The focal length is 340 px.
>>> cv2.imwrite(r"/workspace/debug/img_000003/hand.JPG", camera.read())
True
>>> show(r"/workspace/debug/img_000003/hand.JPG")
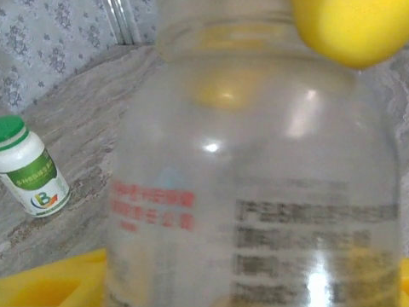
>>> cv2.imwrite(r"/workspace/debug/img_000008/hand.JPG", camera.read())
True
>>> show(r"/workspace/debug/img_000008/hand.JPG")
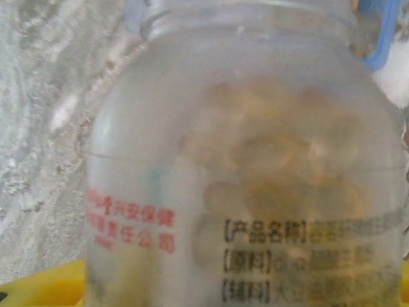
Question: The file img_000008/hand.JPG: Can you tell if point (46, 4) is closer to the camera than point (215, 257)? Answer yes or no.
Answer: no

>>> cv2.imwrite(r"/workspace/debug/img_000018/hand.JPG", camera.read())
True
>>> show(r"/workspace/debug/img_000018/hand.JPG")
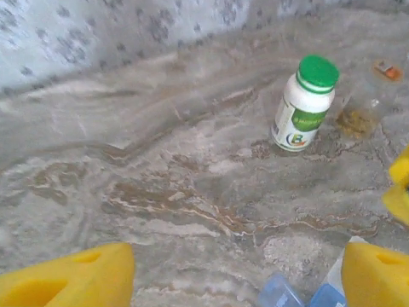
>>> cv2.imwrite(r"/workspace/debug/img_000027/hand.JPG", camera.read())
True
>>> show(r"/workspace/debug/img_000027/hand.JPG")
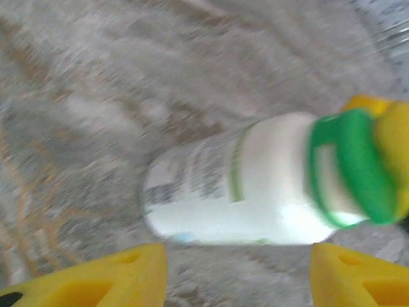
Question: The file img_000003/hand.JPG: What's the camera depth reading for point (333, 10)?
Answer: roughly 0.039 metres

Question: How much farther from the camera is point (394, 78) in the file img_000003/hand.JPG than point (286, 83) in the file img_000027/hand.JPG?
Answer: 0.187 metres

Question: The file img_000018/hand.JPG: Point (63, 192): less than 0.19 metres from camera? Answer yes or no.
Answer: no

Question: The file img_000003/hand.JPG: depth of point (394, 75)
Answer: roughly 0.474 metres

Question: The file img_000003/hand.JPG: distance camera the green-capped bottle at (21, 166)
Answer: roughly 0.337 metres

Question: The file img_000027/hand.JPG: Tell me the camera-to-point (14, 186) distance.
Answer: roughly 0.135 metres

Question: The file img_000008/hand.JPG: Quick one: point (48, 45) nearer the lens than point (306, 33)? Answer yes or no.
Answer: no

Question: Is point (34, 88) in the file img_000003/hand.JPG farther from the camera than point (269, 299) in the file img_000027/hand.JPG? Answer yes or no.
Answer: yes

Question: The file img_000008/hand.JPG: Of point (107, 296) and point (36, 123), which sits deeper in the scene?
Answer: point (36, 123)

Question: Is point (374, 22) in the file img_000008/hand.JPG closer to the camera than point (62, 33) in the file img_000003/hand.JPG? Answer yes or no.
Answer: yes

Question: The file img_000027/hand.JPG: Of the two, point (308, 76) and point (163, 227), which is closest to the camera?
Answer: point (163, 227)

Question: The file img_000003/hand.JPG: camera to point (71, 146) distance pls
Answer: roughly 0.480 metres

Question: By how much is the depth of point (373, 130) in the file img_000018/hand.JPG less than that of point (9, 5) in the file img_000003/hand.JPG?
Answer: 0.151 metres

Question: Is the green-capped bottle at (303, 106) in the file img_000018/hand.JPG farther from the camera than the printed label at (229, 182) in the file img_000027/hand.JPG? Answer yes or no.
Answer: yes

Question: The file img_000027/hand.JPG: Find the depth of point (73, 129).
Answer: roughly 0.154 metres

